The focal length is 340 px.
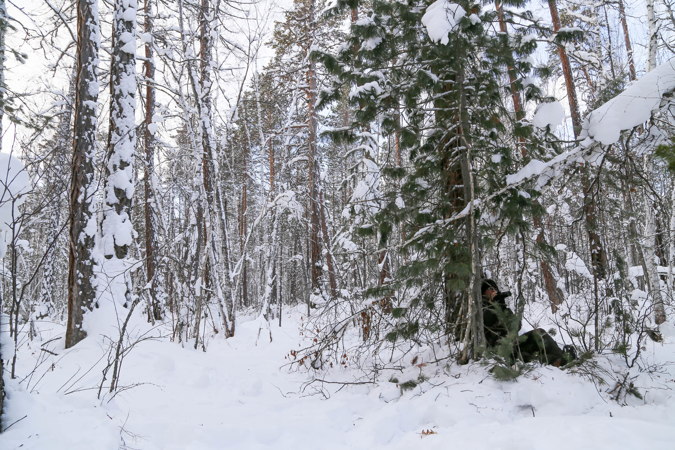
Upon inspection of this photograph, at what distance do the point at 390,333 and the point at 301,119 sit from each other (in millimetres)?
9583

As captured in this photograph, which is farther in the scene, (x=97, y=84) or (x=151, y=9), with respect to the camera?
(x=151, y=9)

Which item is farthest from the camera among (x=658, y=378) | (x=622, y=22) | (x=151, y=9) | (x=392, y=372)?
(x=622, y=22)

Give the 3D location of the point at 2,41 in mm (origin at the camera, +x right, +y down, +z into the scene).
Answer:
(-5861, -3217, 6004)

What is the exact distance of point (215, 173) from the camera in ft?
23.3

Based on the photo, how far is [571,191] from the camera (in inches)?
264

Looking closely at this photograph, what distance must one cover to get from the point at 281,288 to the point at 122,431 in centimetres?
906

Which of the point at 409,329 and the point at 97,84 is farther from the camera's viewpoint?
the point at 97,84

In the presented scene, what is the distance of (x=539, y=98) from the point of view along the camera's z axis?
13.7 ft

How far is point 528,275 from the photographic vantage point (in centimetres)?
991

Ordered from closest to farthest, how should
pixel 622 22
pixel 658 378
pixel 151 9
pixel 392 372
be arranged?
pixel 658 378, pixel 392 372, pixel 151 9, pixel 622 22

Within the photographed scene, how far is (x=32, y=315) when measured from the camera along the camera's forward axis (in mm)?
7125

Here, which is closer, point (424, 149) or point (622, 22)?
point (424, 149)

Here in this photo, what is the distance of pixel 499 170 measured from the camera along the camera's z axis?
4.37 metres

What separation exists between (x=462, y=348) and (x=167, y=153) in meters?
8.05

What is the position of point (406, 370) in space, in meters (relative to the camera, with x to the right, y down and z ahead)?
(0.90, 1.90, 4.46)

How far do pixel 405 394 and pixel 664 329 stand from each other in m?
5.64

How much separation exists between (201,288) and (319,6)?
9.88m

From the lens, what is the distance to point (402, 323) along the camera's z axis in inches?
172

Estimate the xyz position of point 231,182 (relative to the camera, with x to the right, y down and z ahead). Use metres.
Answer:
(-5.10, -2.05, 16.56)

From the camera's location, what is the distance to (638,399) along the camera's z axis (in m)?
3.09

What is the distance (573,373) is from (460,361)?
3.66ft

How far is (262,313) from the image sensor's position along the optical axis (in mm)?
11188
